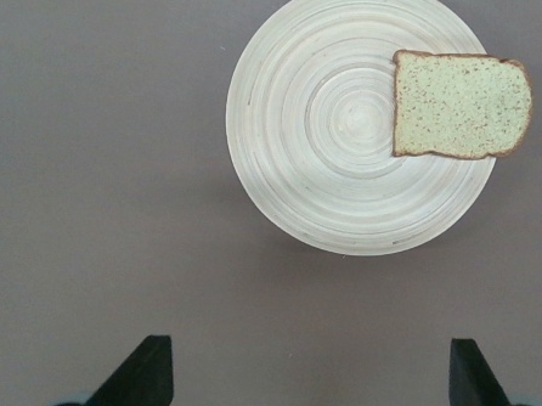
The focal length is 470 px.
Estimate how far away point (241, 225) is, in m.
0.568
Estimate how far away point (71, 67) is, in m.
0.528
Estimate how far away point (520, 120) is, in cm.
47.7
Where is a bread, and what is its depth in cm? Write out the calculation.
Location: (462, 103)
Edge pixels: (395, 102), (531, 109)
Apparent span = sqrt((531 - 395)^2 + (109 - 102)^2) = 136 px
Actual span ≈ 13.9 cm
Distance from the camera = focal length * actual span / apparent span = 470 * 13.9 / 136 = 48.0 cm
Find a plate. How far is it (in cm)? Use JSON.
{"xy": [310, 94], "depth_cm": 52.8}
